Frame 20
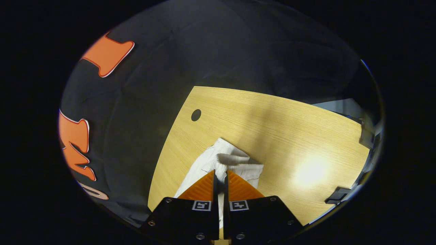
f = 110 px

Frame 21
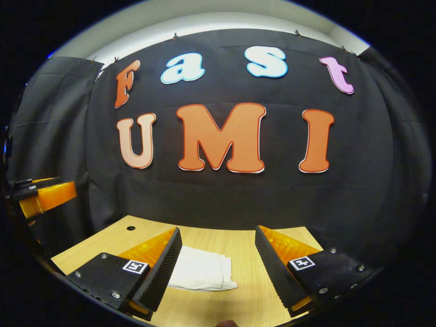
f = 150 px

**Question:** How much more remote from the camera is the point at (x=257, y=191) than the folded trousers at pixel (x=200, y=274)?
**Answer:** 28.9 cm

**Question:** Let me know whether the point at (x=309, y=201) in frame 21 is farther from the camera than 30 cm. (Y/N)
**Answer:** Y

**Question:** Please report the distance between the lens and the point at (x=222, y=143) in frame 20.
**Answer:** 30.7 cm

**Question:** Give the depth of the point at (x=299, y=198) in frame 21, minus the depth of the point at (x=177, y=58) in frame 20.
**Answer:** 25.0 cm

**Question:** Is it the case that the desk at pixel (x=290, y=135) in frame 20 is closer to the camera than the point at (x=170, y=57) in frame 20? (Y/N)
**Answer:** Y

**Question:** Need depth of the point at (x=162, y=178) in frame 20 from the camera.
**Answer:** 42.4 cm

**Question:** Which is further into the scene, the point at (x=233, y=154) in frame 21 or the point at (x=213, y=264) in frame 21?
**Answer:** the point at (x=233, y=154) in frame 21

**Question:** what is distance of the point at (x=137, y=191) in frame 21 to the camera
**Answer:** 73.2 cm

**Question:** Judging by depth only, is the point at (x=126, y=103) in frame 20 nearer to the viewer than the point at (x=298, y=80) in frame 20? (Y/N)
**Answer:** Y

